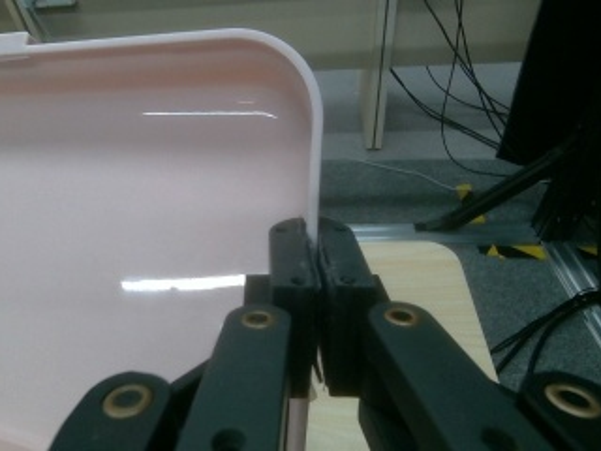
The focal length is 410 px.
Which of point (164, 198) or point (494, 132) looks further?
point (494, 132)

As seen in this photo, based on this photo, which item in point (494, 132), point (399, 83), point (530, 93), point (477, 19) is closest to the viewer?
point (530, 93)

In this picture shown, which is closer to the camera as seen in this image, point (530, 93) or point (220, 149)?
point (220, 149)

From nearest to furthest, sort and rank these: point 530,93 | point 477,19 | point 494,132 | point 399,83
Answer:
point 530,93 → point 477,19 → point 494,132 → point 399,83

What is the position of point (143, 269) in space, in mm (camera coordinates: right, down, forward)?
(-68, 19, 171)

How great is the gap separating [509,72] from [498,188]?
47.0 cm

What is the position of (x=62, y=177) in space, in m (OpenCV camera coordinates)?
(-0.110, -0.022, 0.180)

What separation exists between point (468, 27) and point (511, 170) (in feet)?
1.63

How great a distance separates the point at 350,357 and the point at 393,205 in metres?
1.30

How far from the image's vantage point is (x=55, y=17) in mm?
1283

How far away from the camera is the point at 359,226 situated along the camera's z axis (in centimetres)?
128.0

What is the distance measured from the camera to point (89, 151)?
0.18 meters

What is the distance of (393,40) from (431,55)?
0.13 metres

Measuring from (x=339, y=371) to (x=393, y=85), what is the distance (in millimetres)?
1979

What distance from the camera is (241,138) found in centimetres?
16.8

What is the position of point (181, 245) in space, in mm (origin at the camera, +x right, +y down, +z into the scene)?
(-51, 8, 170)

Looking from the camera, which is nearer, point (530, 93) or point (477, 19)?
point (530, 93)

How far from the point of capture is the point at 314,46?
133.9 cm

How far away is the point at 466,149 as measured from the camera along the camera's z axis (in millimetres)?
1544

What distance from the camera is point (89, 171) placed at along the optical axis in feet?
0.58

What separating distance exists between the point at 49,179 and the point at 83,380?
92 millimetres

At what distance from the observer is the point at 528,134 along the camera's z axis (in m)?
1.17

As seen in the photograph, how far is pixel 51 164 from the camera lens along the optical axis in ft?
0.59
